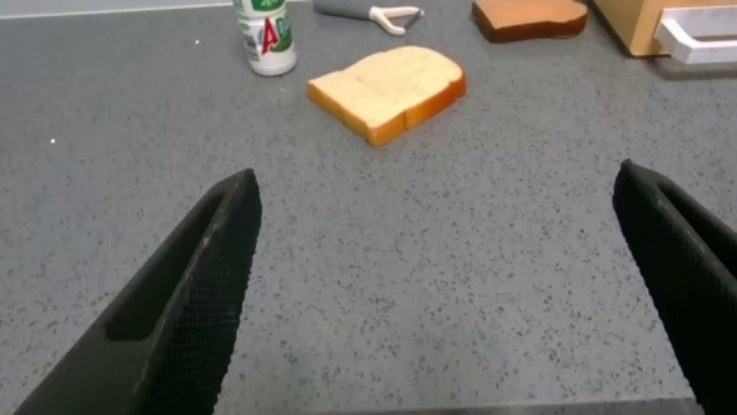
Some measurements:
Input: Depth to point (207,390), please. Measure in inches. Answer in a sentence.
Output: Looking through the camera, point (207,390) is about 3.4in away.
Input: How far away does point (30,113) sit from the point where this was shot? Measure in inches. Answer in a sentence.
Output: From where the picture was taken, point (30,113) is about 19.9in away.
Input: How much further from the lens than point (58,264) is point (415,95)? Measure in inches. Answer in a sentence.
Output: Compared with point (58,264), point (415,95) is farther from the lens by 3.0in.
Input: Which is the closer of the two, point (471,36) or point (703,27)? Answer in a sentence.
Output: Looking at point (471,36) and point (703,27), what sits nearer the lens is point (703,27).
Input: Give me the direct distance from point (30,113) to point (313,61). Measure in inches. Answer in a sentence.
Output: The Euclidean distance from point (30,113) to point (313,61) measures 11.5in.
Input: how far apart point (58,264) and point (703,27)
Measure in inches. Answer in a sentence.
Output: From point (58,264) to point (703,27) it is 23.6in.
